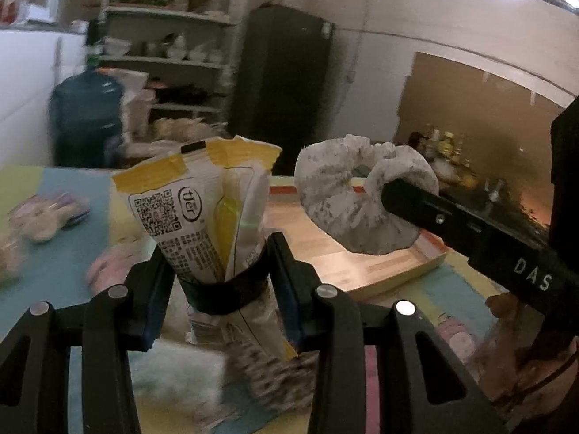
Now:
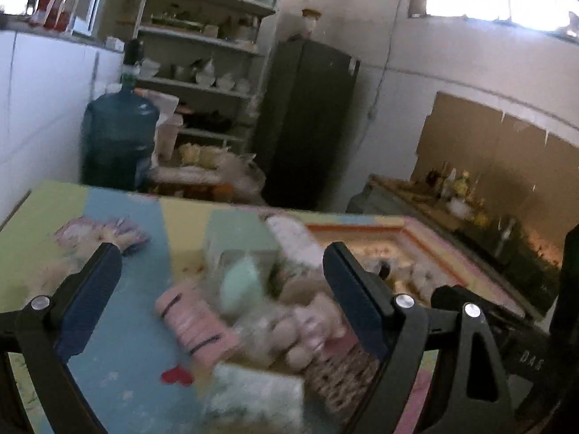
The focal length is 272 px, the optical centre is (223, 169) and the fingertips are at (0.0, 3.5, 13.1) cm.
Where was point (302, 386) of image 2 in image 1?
[223, 363]
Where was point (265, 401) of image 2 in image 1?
[175, 376]
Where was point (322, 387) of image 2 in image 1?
[249, 366]
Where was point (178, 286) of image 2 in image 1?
[111, 254]
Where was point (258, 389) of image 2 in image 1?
[169, 363]
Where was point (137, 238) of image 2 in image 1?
[77, 211]
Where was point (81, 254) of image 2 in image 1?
[25, 230]
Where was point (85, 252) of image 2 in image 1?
[28, 228]
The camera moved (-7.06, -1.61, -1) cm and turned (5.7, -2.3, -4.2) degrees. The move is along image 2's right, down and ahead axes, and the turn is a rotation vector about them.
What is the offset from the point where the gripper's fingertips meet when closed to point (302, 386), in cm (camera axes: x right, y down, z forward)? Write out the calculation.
In image 1: (223, 363)
Lens distortion: too large to triangulate
Estimated depth ≈ 16.5 cm
Right of the camera ≈ 6.5 cm
Down from the camera ≈ 18.0 cm
From the fingertips = (right, down, depth) - fingertips = (6.5, 18.0, 16.5) - (0.0, 3.5, 13.1) = (6.5, 14.5, 3.4) cm
Would closing now pinch that exact spot? no
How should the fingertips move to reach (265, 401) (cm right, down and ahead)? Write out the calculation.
In image 1: (175, 376)
Lens distortion: too large to triangulate
Estimated depth ≈ 14.7 cm
Right of the camera ≈ 3.1 cm
Down from the camera ≈ 17.4 cm
From the fingertips = (right, down, depth) - fingertips = (3.1, 17.4, 14.7) - (0.0, 3.5, 13.1) = (3.1, 13.9, 1.6) cm
Would closing now pinch that exact spot? no
